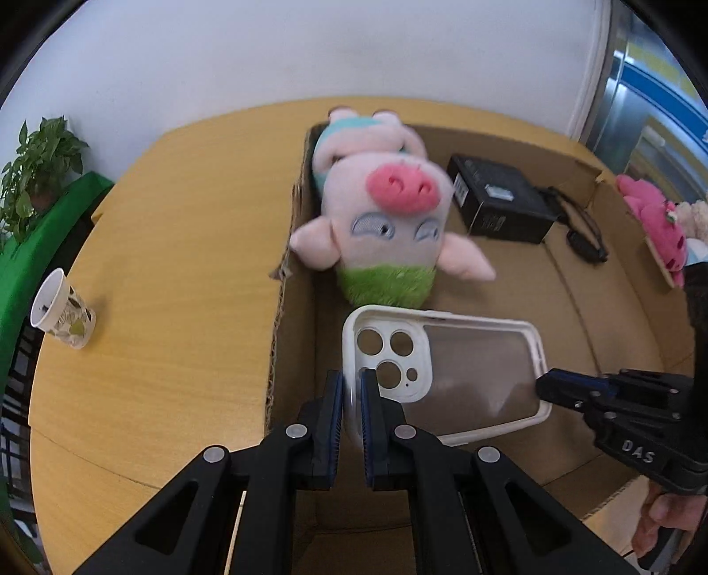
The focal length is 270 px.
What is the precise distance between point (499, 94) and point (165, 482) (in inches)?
40.16

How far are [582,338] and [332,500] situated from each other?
0.255 meters

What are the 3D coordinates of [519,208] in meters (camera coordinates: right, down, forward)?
(0.161, -0.095, 0.217)

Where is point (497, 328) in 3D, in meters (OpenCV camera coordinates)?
(0.100, 0.015, 0.171)

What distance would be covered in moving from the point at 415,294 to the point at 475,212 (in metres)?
0.126

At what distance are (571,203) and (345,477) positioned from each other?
0.403m

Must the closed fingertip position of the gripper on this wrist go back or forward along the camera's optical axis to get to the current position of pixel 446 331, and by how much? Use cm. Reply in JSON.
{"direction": "forward", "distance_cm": 3.4}

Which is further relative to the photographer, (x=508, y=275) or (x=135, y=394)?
(x=508, y=275)

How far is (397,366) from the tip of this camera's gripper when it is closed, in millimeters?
27

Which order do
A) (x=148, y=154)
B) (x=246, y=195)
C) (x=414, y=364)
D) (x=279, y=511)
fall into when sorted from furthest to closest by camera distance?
(x=148, y=154), (x=246, y=195), (x=414, y=364), (x=279, y=511)

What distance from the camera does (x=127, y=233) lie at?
27.7 centimetres

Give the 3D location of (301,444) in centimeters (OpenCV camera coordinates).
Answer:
(-1.6, 4.1, 7.3)

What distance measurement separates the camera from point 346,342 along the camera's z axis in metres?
0.134

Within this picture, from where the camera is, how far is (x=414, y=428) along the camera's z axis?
0.079m

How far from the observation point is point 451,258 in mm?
173

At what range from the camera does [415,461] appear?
2.54 inches

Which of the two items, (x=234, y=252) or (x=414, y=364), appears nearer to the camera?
(x=414, y=364)

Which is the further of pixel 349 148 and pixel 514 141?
pixel 514 141

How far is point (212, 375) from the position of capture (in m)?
0.184

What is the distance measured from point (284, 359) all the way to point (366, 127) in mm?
173

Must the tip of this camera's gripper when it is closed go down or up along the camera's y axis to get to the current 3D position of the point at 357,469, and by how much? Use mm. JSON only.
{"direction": "down", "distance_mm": 66}

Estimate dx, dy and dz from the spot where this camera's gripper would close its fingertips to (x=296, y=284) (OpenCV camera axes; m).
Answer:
(-0.030, -0.046, 0.009)

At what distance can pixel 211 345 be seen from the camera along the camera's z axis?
0.196m

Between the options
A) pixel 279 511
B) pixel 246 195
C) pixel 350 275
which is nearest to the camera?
pixel 279 511

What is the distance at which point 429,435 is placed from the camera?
76mm

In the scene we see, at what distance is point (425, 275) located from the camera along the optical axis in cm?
16.8

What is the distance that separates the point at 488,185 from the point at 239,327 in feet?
0.882
